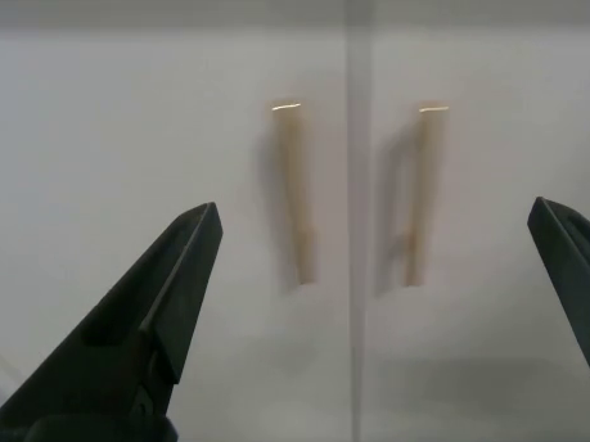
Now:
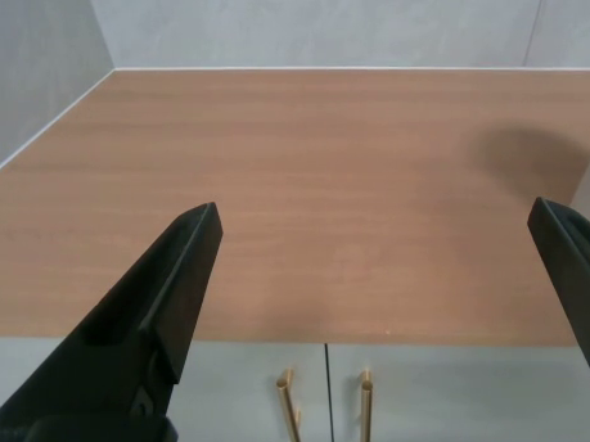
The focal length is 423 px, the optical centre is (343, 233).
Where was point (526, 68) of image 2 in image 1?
out of view
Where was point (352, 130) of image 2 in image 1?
out of view
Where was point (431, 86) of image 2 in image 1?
out of view
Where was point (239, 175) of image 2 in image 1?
out of view
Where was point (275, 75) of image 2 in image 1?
out of view
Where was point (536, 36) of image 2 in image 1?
out of view
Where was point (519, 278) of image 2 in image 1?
out of view
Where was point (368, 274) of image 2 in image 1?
out of view
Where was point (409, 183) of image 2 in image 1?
out of view
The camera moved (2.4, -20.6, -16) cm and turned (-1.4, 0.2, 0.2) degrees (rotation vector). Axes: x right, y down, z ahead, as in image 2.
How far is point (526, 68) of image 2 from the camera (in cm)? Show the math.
Same point in image 1: out of view, so can't triangulate
Depth ≈ 73.4 cm
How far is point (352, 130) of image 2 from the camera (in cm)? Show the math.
Same point in image 1: out of view, so can't triangulate
Depth ≈ 56.7 cm
